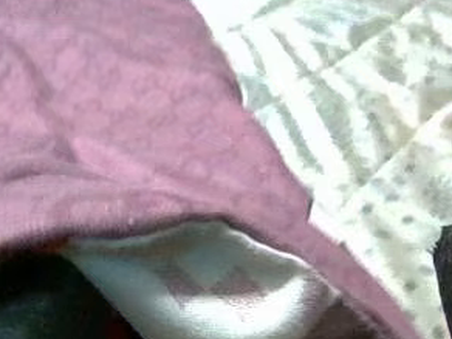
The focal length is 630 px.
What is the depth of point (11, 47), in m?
0.41
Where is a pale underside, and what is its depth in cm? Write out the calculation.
Pixel: (198, 299)
Opposite edges: (140, 335), (244, 234)
Size in pixels = √((244 − 140)² + (335 − 234)²) = 145 px
Physical size ≈ 1.9 cm
Depth = focal length × physical size / size in pixels = 630 × 1.9 / 145 = 8.3 cm
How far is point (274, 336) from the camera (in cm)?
8.5
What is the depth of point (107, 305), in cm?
8.2
